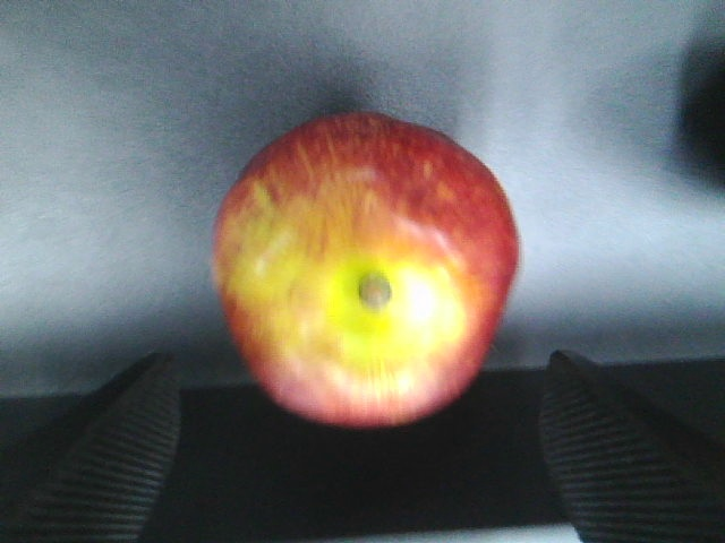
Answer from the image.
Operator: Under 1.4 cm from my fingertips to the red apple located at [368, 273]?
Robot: No.
